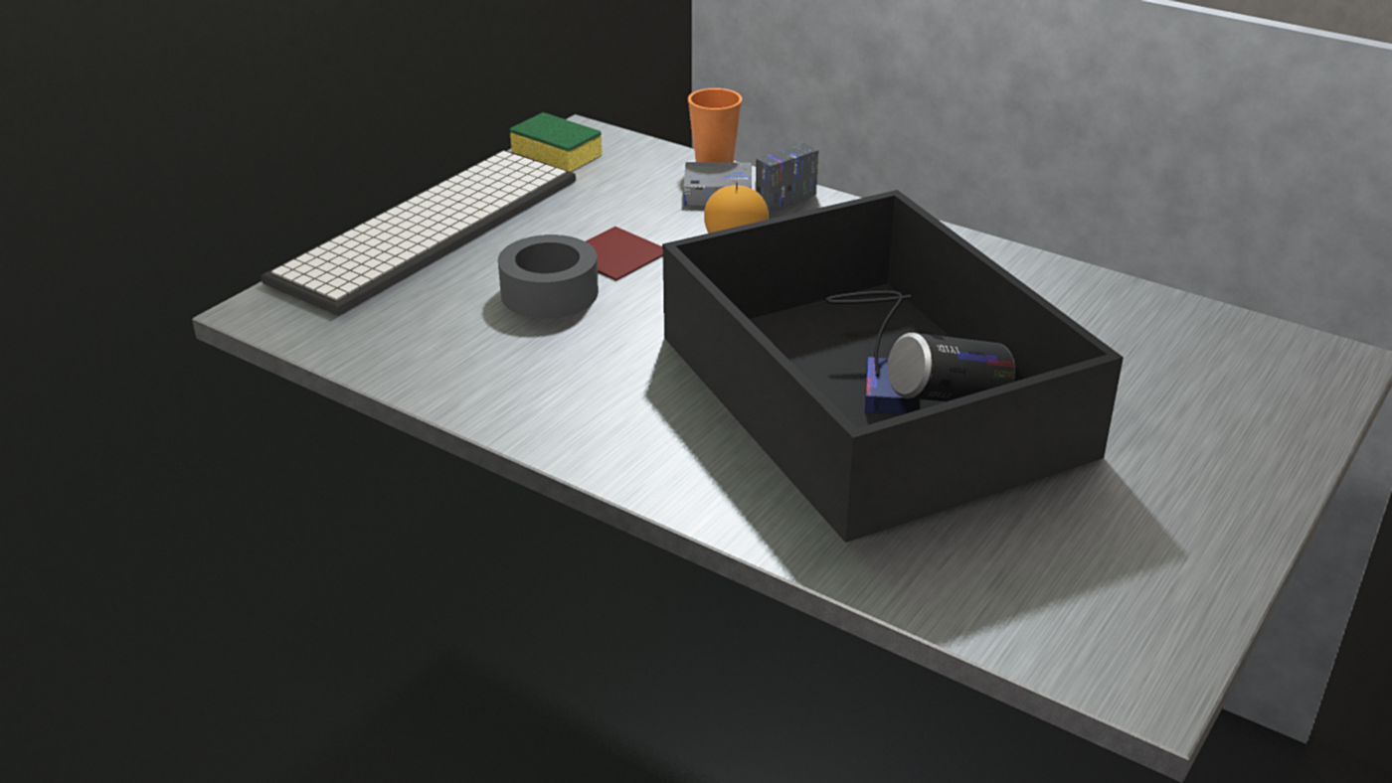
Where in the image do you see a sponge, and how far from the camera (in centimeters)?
(556,141), 200.7 centimeters

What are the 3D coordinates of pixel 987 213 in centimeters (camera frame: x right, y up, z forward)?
(44.3, 27.1, 222.4)

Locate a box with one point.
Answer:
(713, 179)

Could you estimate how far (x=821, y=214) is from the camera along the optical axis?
5.416ft

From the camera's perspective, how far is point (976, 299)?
158.3cm

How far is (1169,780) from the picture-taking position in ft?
7.489

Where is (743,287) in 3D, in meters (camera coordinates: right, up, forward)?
(0.053, 0.117, 1.655)

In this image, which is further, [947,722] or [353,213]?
[353,213]

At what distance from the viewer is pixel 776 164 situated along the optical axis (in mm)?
1880

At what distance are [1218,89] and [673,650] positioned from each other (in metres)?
1.261

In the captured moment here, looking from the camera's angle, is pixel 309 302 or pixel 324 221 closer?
pixel 309 302

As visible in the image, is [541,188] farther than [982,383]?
Yes

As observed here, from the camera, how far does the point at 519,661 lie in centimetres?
250.0

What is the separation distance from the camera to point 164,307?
3481 mm

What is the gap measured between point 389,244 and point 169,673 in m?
1.074

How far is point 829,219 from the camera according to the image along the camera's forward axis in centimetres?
165.9

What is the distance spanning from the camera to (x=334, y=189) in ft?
13.140

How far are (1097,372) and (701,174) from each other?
0.717 m

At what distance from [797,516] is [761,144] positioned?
115.0cm
